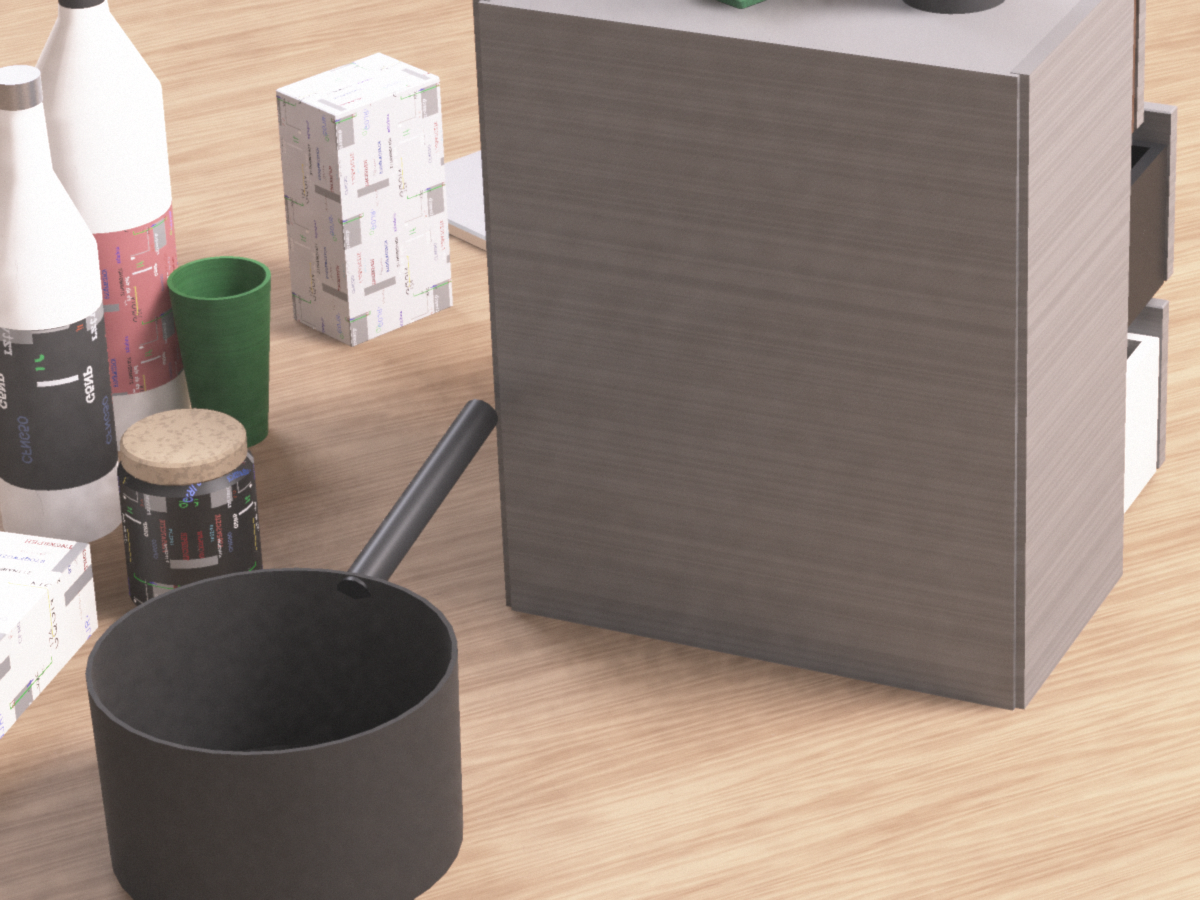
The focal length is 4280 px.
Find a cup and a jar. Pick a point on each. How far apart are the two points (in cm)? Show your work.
Cup: at (225, 337), depth ≈ 272.4 cm
Jar: at (186, 501), depth ≈ 252.5 cm
Difference across the image ≈ 10.2 cm
Depth difference = 272.4 - 252.5 = 19.9 cm
Straight-line distance = √(difference across the image² + depth difference²) = √(10.2² + 19.9²) = 22.4 cm
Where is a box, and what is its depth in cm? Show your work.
Position in the image: (365, 198)
Edges: (355, 61), (376, 336)
Size in the image = √((376 - 355)² + (336 - 61)²) = 276 px
Real size ≈ 18.7 cm
Distance from the camera = focal length × real size / size in the image = 4280 × 18.7 / 276 = 290.0 cm
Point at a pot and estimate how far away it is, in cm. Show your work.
Position in the image: (285, 694)
Edges: (104, 632), (457, 662)
Size in the image = √((457 - 104)² + (662 - 632)²) = 354 px
Real size ≈ 20.0 cm
Distance from the camera = focal length × real size / size in the image = 4280 × 20.0 / 354 = 241.8 cm
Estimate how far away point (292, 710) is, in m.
2.42
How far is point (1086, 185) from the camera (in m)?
2.38
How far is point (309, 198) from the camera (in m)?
2.88
